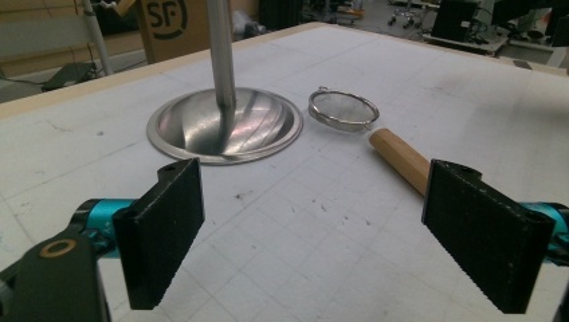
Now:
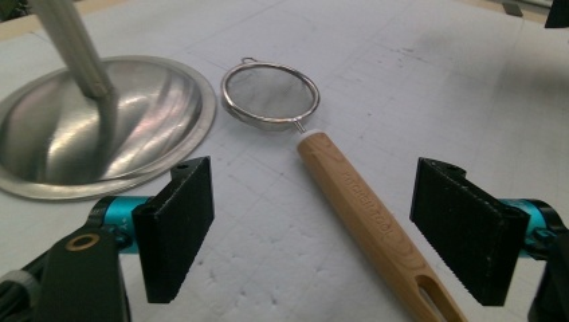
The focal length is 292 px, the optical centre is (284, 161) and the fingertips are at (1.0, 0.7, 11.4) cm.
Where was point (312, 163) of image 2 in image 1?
[382, 146]
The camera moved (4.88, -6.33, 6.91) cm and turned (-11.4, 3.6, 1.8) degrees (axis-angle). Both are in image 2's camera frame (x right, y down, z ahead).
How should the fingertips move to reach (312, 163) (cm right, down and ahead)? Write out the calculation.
Match in image 1: (382, 146)
Lens distortion: small
With the camera's turn undone = (382, 146) rotated by (11.4, -3.6, -1.8) degrees = (363, 84)
Parallax in y = 84 - 163 = -79 px
Pixels from centre = 84 - 161 = -77 px
Depth = (focal length × move down - pixels from centre × move ahead) / parallax = (292 × (-6.33) - (-77) × 6.91) / (-79) = (-1848.36 - (-532.07)) / (-79) = -1316.29 / (-79) = 16.7 cm
Right of the camera = (x - centre x) × depth / focal length = (312 - 284) × 16.7 / 292 = 1.6 cm
Down from the camera = (y - centre y) × depth / focal length = (163 - 161) × 16.7 / 292 = 0.1 cm
Offset = (right, down, depth) - fingertips = (1.6, 0.1, 16.7) - (1.0, 0.7, 11.4) = (0.6, -0.6, 5.3) cm
Would the fingertips close on that exact spot? no
